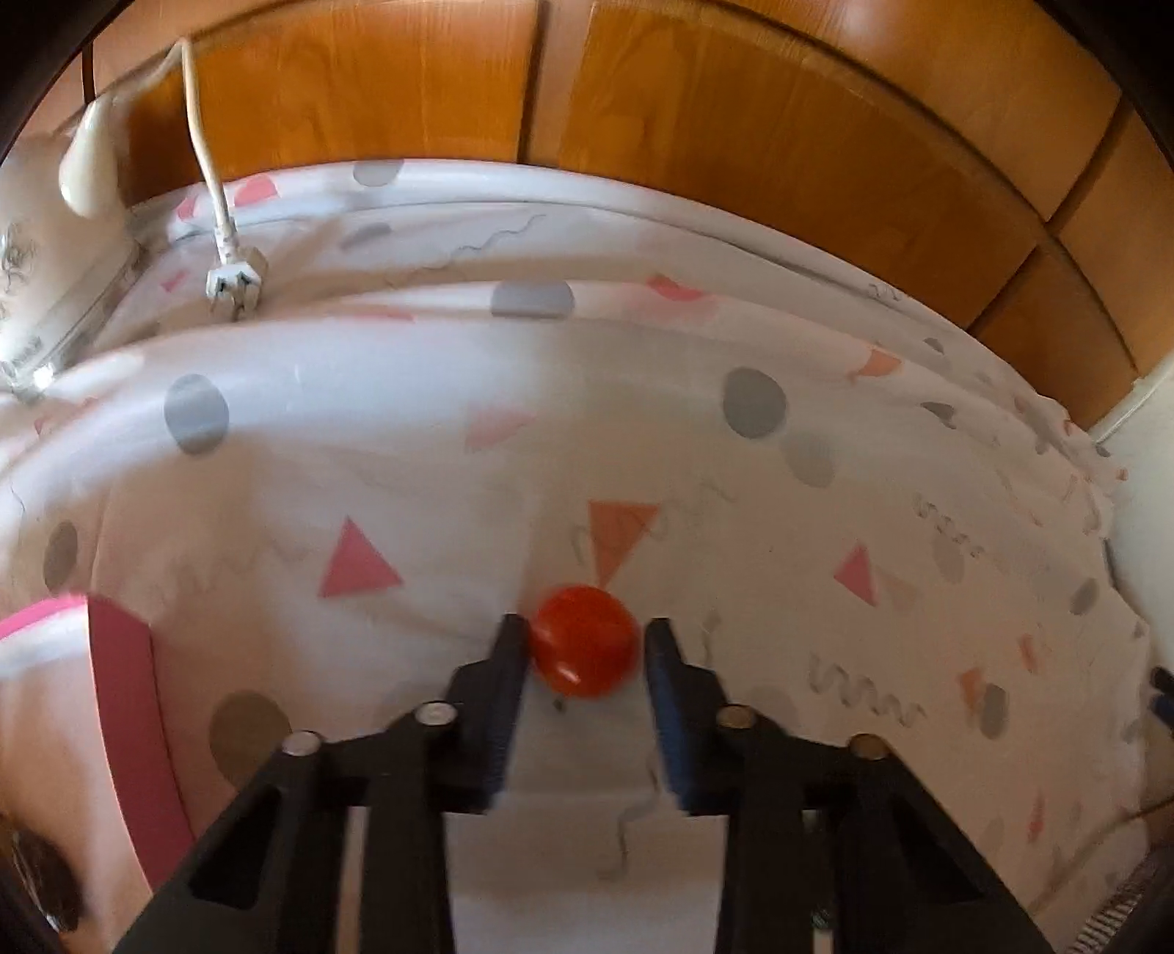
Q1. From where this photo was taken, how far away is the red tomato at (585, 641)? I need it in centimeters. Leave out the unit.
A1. 10.5

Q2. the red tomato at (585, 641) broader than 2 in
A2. no

